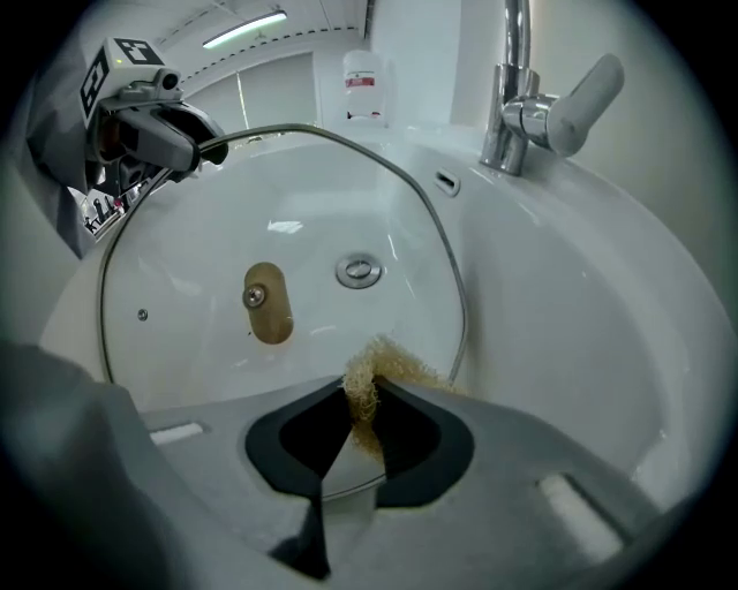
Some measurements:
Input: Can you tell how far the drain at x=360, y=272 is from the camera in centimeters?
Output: 23.7
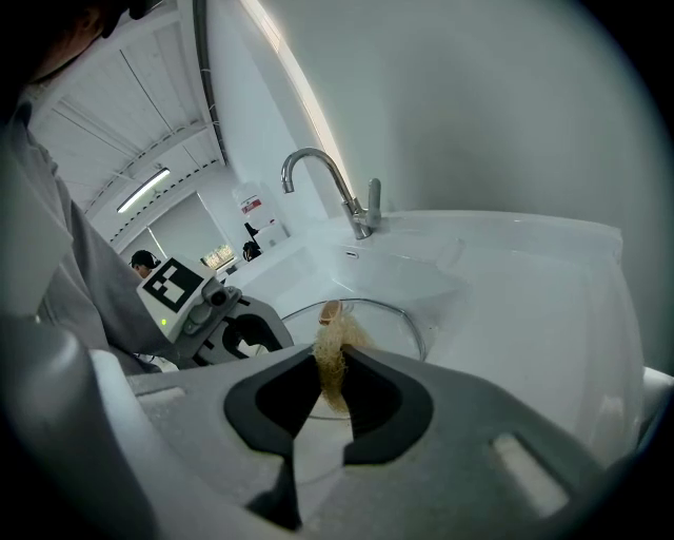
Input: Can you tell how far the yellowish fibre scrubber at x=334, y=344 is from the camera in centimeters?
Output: 9.9
